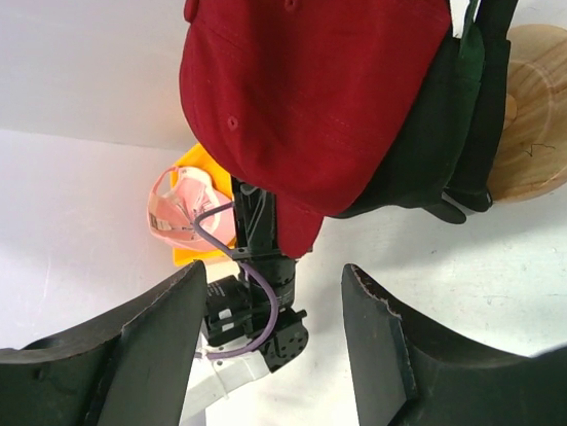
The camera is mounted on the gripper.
<question>Which is closer to where the photo was taken from, the spot at (x=355, y=140) or the spot at (x=121, y=127)?</question>
<answer>The spot at (x=355, y=140)</answer>
<question>I'm trying to figure out if the spot at (x=244, y=1) or the spot at (x=13, y=291) is closer to the camera. Which?</question>
<answer>The spot at (x=244, y=1)</answer>
<question>What is the true 3D distance from the spot at (x=13, y=291) to the spot at (x=348, y=98)?</question>
<answer>88.8 cm</answer>
<question>How far off is the spot at (x=121, y=127) from the spot at (x=244, y=1)?</question>
<answer>82.9 cm</answer>
<question>Given the spot at (x=348, y=98) and the spot at (x=5, y=342), return the one closer to the camera.</question>
<answer>The spot at (x=348, y=98)</answer>
<question>Give me the depth of the spot at (x=330, y=416).</question>
<answer>56.3 cm</answer>
<question>Give an estimate of the distance between the spot at (x=330, y=416) and the spot at (x=355, y=140).</question>
<answer>47.8 cm</answer>
